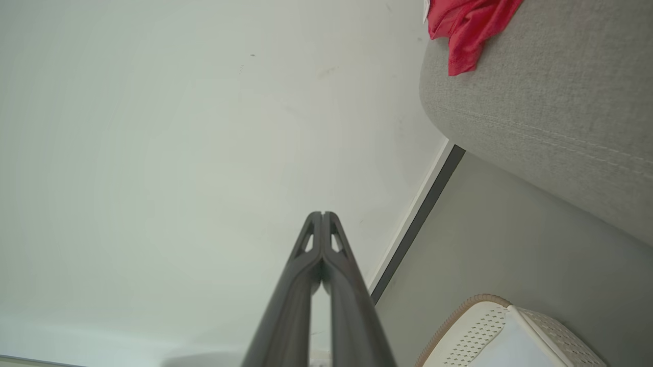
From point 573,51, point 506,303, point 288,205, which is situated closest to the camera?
point 573,51

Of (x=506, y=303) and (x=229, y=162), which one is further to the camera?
(x=229, y=162)

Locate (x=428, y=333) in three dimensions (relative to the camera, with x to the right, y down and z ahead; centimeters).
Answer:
(28.0, 35.9, 67.6)

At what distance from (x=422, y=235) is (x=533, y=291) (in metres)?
0.36

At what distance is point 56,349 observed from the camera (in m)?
0.87

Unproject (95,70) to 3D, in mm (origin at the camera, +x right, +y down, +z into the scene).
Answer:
(-494, -283, 503)

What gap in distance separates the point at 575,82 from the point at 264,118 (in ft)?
1.82

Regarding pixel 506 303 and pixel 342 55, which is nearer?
pixel 506 303

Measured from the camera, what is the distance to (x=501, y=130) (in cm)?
23.0

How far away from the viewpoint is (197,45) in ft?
1.67

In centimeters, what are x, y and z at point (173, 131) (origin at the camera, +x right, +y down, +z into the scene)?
(-36.4, -17.0, 58.4)

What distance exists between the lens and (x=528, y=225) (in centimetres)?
49.0

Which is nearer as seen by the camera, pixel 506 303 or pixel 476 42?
pixel 476 42

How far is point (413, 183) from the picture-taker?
724mm

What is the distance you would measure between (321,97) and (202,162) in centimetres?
33.9

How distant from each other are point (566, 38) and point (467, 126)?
0.13 m

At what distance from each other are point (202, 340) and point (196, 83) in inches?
36.42

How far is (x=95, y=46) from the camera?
1.584ft

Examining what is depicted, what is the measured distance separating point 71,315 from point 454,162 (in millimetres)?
1346

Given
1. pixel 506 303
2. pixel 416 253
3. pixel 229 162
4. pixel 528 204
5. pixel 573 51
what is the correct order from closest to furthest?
pixel 573 51
pixel 506 303
pixel 528 204
pixel 229 162
pixel 416 253

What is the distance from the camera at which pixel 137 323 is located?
2.846 feet

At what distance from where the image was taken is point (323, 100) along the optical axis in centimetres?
58.8

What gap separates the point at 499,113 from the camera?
0.22 meters
